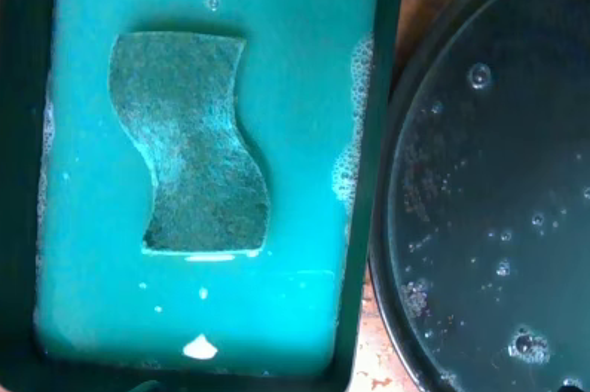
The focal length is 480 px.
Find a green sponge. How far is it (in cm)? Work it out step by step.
Position in the image: (173, 69)
Opposite edges: (171, 33), (206, 251)
Apparent size = sqrt((206 - 171)**2 + (251 - 33)**2) = 221 px
Real size ~ 11.9 cm
Distance = focal length * real size / apparent size = 480 * 11.9 / 221 = 25.8 cm
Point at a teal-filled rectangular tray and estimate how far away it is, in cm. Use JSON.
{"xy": [45, 377], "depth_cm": 26.3}
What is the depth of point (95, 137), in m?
0.263
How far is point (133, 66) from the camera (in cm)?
25.4
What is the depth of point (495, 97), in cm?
29.3
